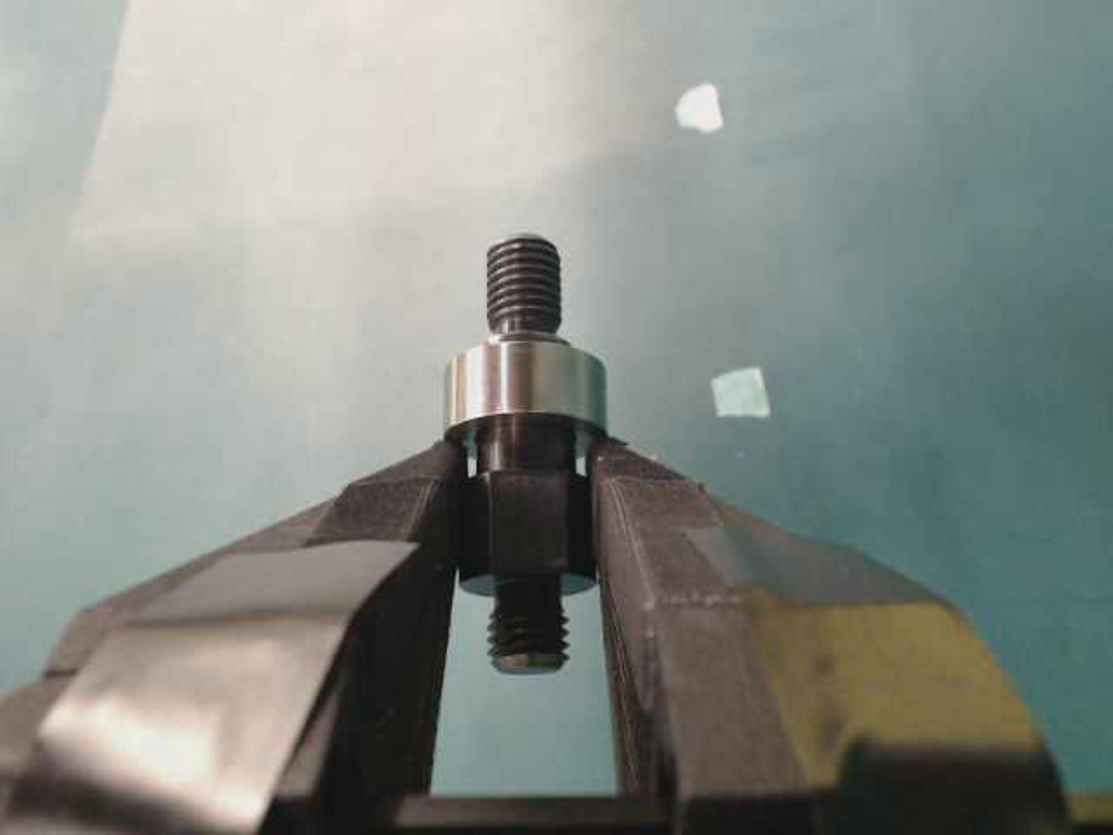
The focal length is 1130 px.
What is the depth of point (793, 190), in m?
0.22
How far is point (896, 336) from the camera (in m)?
0.21
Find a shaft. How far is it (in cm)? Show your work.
Location: (524, 286)
Opposite edges: (525, 235), (525, 672)
Size in the image = 672 - 235 = 437 px
Physical size ≈ 6.2 cm
Distance = focal length · physical size / size in the image = 1130 · 6.2 / 437 = 16.0 cm
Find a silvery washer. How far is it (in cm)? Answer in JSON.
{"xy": [524, 387], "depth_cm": 15.7}
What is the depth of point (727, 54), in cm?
23.7
